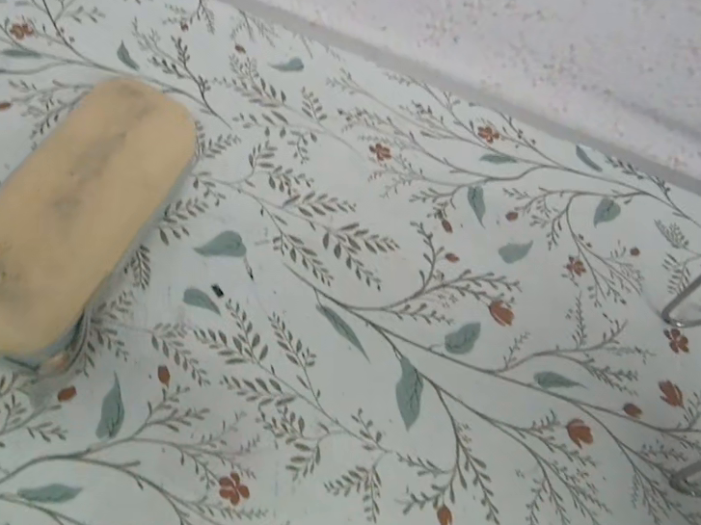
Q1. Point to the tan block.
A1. (66,211)

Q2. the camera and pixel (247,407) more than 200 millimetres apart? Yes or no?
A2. yes

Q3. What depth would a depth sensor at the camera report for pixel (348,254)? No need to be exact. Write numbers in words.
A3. four hundred five millimetres

